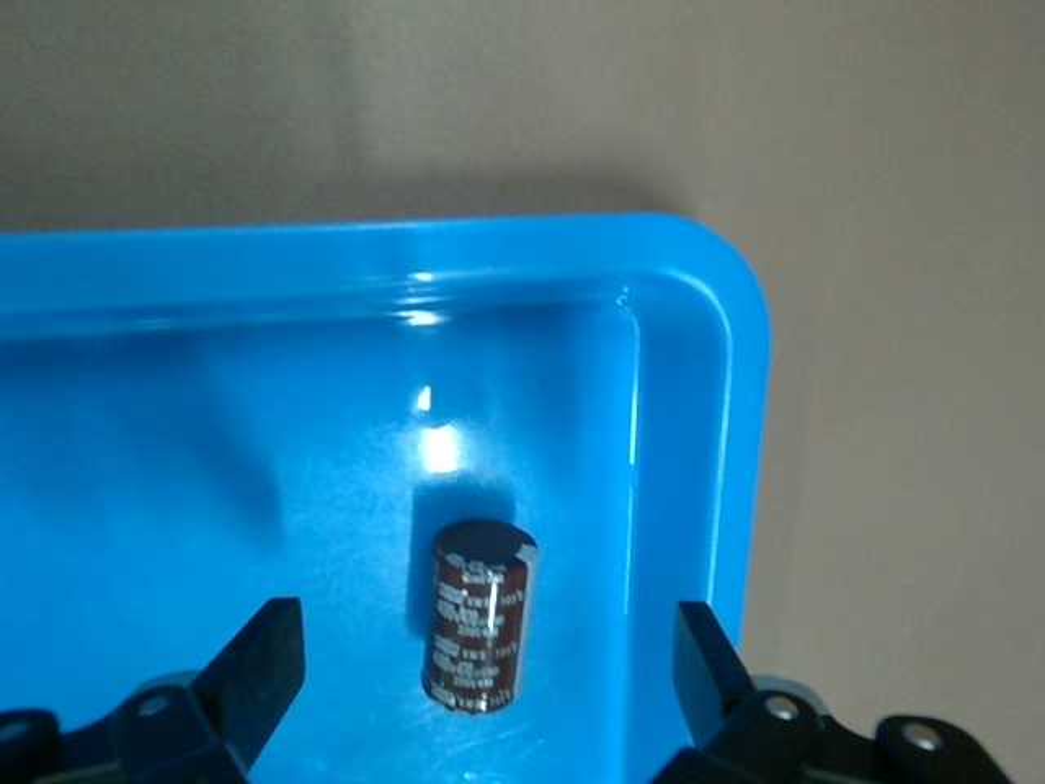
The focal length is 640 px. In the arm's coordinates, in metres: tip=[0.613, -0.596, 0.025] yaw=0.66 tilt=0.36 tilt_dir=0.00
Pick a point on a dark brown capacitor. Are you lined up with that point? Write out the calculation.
Dark brown capacitor: at (477, 613)
Where the gripper would land: (485, 632)
Error right in the picture ≈ -0.002 m
Error up in the picture ≈ 0.005 m
Picture right, in the arm's axes = (cos(yaw), sin(yaw)) = (cos(0.66), sin(0.66)) = (0.790, 0.613)
Picture up, in the arm's axes = (-sin(yaw), cos(yaw)) = (-0.613, 0.790)
Move = error right × picture right + error up × picture up = -0.002 × (0.790, 0.613) + 0.005 × (-0.613, 0.790) = (-0.005, 0.003) m
Goal = tip + move = (0.613, -0.596) + (-0.005, 0.003) = (0.608, -0.593) m
Distance to move = √((-0.005)² + 0.003²) = 0.006 m
Lined up (within 0.02 m)? 0.006 < 0.02, so yes
